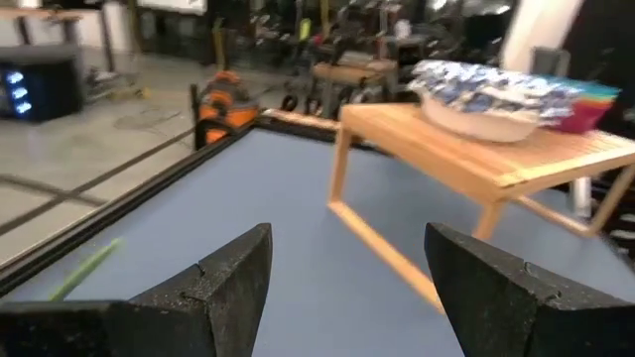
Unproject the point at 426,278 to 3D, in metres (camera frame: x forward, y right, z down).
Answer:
(0.402, 0.133, 0.120)

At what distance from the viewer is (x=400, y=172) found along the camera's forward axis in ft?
2.32

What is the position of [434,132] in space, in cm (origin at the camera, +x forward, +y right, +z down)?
(39.8, 14.1, -6.2)

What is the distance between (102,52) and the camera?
453.1 centimetres

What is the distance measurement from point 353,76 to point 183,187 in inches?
68.37

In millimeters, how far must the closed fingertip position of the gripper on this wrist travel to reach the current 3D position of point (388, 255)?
342

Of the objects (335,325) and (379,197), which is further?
(379,197)

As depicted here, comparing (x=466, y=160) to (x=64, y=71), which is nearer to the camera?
(x=466, y=160)

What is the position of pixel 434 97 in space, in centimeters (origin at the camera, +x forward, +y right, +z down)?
(38.8, 13.8, -10.2)

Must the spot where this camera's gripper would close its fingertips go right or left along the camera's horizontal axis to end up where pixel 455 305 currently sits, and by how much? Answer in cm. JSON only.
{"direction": "right", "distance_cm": 2.7}

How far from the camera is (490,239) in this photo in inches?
20.18

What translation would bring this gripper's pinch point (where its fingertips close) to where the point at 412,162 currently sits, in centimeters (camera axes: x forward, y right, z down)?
(25.1, 9.3, -4.2)

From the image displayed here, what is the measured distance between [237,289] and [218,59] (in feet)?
16.82

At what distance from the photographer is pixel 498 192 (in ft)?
0.93

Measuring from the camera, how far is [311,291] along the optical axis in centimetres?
36.9

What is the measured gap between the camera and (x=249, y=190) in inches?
21.72

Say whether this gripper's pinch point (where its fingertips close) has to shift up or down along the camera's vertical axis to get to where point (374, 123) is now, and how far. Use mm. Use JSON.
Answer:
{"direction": "up", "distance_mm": 93}

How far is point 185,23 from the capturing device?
496.6cm

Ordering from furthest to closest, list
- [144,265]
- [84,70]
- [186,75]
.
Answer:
[186,75] > [84,70] > [144,265]

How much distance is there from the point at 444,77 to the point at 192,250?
368 mm

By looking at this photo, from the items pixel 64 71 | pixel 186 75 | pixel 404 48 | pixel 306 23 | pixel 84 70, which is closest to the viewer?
pixel 404 48

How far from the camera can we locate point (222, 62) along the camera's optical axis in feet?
15.29

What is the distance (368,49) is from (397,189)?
223.4 cm

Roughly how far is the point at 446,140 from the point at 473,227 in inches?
9.29

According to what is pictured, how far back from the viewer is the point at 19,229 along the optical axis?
165.0 cm

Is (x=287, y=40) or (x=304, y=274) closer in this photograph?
(x=304, y=274)

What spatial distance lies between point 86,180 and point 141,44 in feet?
12.56
